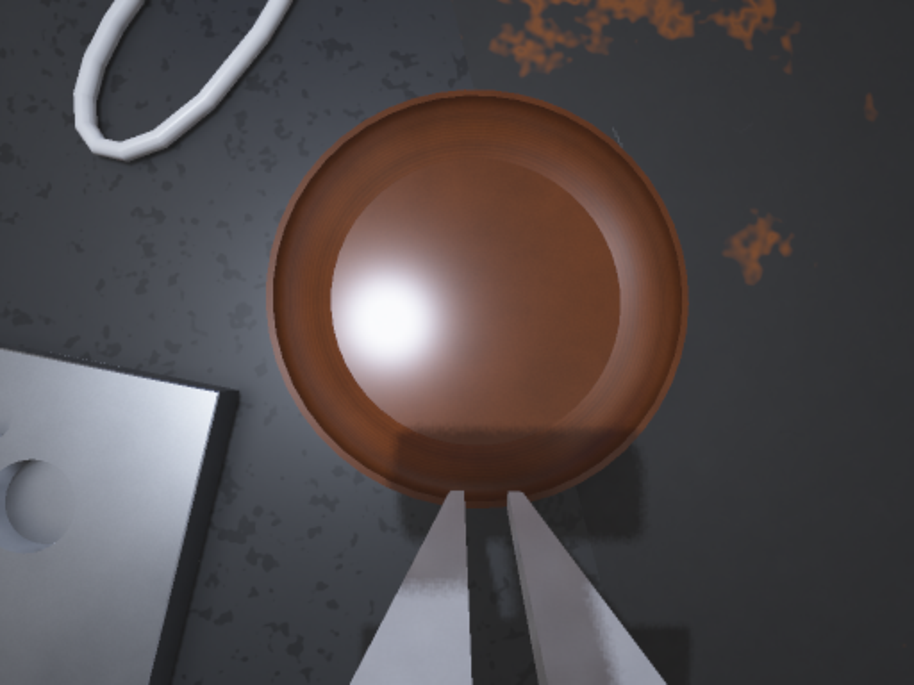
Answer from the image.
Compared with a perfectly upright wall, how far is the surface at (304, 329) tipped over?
About 58 deg
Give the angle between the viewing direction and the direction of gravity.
About 5 deg
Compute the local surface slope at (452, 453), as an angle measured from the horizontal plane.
About 24 deg
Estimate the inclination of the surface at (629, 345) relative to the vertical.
About 64 deg
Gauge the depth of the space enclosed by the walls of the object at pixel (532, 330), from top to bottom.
About 13 mm
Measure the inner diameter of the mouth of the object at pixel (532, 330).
About 133 mm
